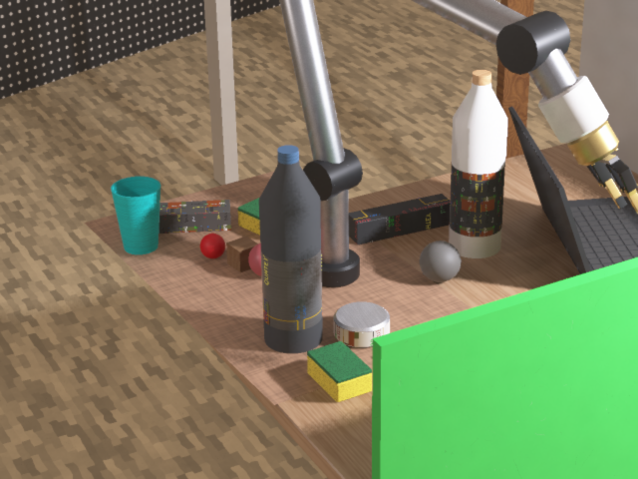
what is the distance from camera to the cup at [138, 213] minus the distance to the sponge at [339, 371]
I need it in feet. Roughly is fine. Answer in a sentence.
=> The front-to-back separation from the sponge at [339, 371] back to the cup at [138, 213] is 1 ft.
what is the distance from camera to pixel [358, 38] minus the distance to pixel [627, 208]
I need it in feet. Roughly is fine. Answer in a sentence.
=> The front-to-back separation from pixel [627, 208] back to pixel [358, 38] is 11 ft.
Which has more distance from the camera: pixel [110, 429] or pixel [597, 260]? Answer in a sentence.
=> For pixel [597, 260] versus pixel [110, 429], the deeper object is pixel [110, 429].
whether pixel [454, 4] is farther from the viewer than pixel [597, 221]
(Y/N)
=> N
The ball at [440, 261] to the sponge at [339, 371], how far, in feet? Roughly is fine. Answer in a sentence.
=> The segment joining the ball at [440, 261] and the sponge at [339, 371] has a length of 1 ft.
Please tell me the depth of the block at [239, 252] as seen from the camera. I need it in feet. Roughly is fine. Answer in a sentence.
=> The block at [239, 252] sits 7 ft from the camera.
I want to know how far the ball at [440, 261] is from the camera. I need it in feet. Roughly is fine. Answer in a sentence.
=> In camera coordinates, the ball at [440, 261] has a depth of 7 ft.
